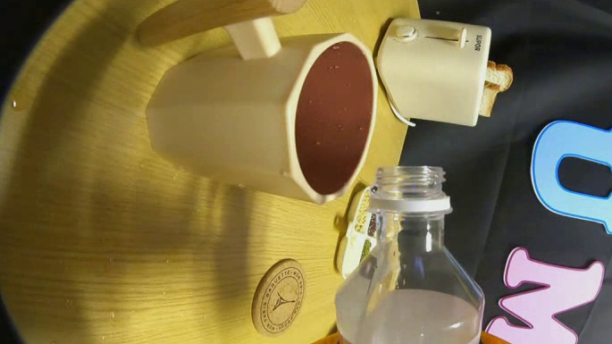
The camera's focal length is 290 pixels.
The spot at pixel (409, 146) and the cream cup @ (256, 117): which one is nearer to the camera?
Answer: the cream cup @ (256, 117)
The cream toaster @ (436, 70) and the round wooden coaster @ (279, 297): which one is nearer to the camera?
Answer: the round wooden coaster
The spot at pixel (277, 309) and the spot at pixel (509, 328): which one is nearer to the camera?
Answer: the spot at pixel (277, 309)
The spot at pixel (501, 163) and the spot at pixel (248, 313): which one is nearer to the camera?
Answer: the spot at pixel (248, 313)
